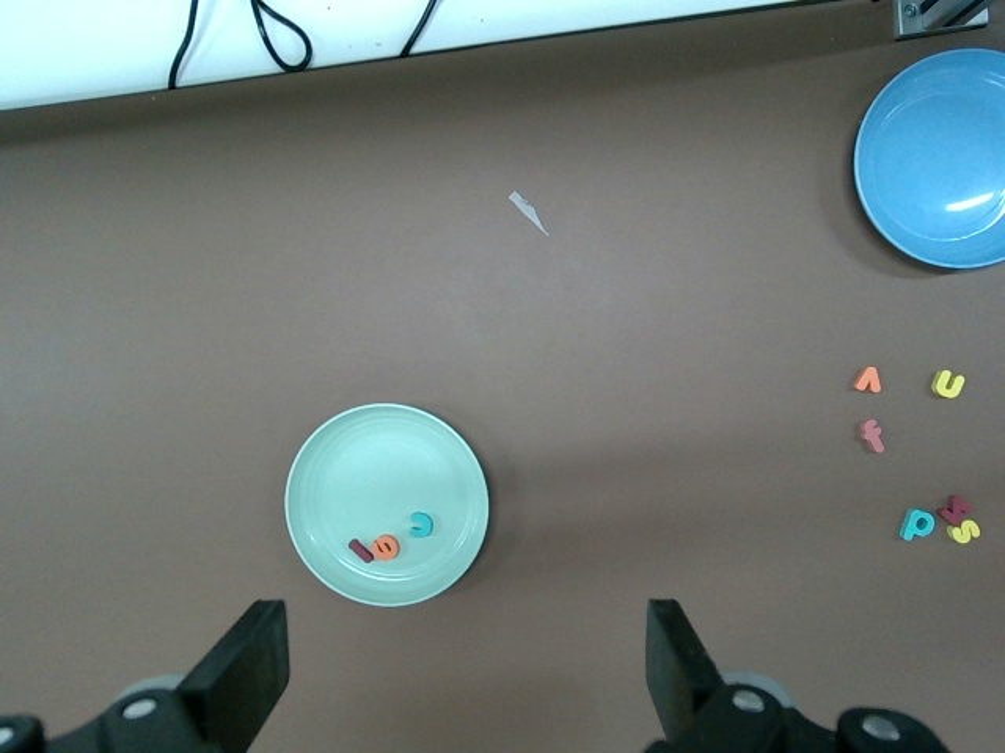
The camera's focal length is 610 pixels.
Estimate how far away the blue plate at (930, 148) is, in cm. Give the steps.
Real size ≈ 18.4 cm
Edge pixels: (929, 57), (929, 262)
Size in pixels = 262 - 57 = 205 px
Distance from the camera = focal length · real size / size in pixels = 610 · 18.4 / 205 = 54.8 cm
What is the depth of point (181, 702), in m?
0.11
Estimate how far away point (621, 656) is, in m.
0.60
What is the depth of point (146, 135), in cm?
60.1
